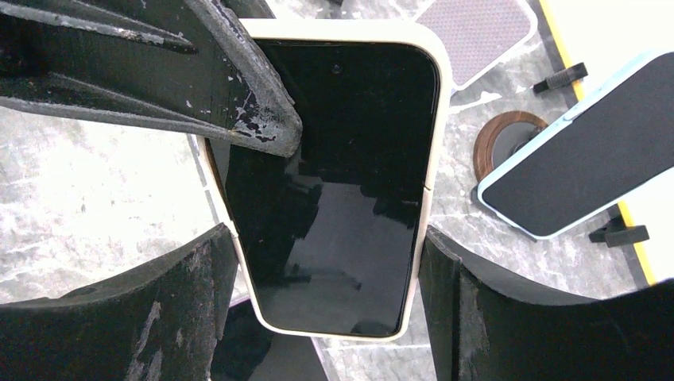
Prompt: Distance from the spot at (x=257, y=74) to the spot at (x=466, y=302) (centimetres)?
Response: ~8 cm

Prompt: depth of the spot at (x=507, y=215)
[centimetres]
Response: ~28 cm

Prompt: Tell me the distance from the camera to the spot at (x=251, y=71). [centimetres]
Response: ~8 cm

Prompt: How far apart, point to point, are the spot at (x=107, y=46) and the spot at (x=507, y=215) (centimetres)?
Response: ~28 cm

